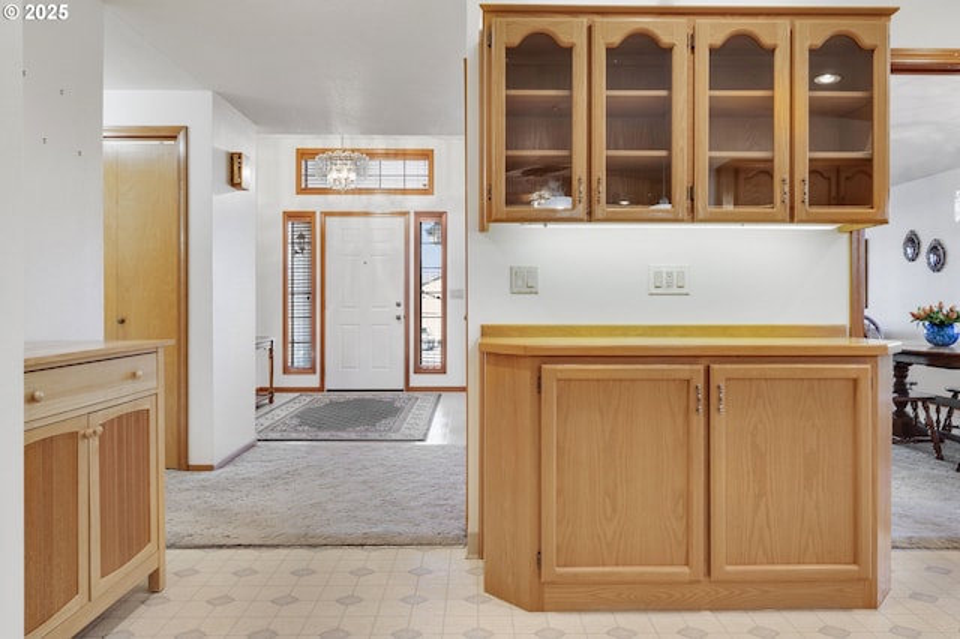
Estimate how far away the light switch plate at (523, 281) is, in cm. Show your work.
Endpoints: (509, 280), (538, 280)
Real size ≈ 11.9 cm
Apparent size = 538 - 509 = 29 px
Focal length ≈ 650 px
Distance = focal length * real size / apparent size = 650 * 11.9 / 29 = 266.7 cm
